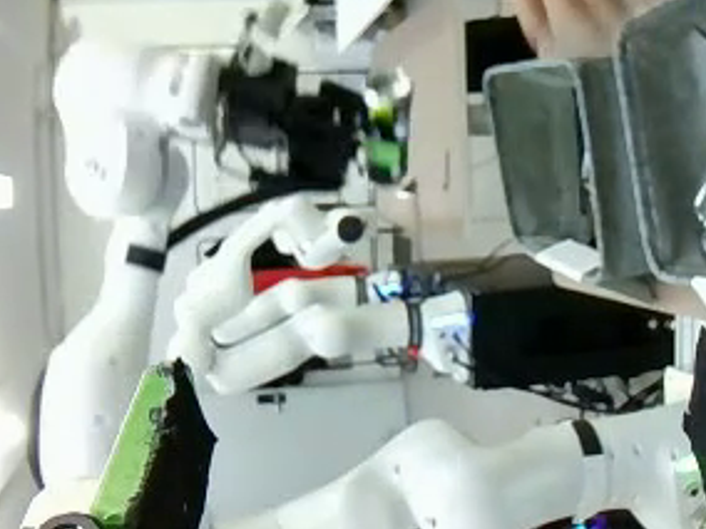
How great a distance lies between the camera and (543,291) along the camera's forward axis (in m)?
1.986

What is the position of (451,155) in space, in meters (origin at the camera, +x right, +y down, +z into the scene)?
(0.231, -0.257, 2.118)

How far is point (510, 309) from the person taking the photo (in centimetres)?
198.1

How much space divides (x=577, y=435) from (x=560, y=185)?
1.007ft

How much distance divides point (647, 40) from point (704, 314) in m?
0.272

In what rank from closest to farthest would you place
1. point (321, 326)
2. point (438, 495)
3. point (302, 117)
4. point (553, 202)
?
1. point (302, 117)
2. point (438, 495)
3. point (553, 202)
4. point (321, 326)

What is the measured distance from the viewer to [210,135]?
33.97 inches

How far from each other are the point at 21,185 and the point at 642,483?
4.052 m

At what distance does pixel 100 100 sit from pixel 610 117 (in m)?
0.494

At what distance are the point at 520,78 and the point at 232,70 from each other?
0.370 m

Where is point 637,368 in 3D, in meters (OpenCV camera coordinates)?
(0.657, 0.253, 2.039)

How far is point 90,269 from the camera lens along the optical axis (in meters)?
5.139

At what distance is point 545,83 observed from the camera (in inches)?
41.07

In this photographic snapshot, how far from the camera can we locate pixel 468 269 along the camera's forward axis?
222.7 cm

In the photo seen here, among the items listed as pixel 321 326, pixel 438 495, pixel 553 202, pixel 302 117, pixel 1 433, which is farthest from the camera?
pixel 1 433

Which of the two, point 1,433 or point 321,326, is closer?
point 321,326

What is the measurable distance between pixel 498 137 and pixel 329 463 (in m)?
4.793

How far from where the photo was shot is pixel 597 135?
2.637ft

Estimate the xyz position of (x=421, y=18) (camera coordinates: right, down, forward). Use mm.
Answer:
(178, -650, 2335)

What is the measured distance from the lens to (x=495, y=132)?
107.8 centimetres

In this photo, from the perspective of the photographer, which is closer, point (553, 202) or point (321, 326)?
point (553, 202)

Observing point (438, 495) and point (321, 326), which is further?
point (321, 326)

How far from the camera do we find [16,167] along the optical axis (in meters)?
4.389
